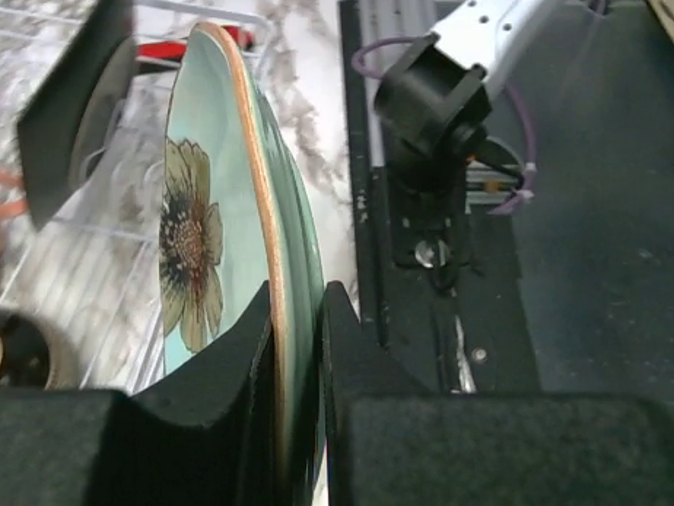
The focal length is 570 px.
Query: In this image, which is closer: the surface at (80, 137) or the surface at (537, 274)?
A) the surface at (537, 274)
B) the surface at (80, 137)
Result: B
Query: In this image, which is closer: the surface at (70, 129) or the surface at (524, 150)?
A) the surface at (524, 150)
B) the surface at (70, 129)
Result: B
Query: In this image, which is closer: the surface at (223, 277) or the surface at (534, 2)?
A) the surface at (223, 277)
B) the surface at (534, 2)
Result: A
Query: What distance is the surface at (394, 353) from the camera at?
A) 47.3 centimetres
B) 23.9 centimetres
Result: A
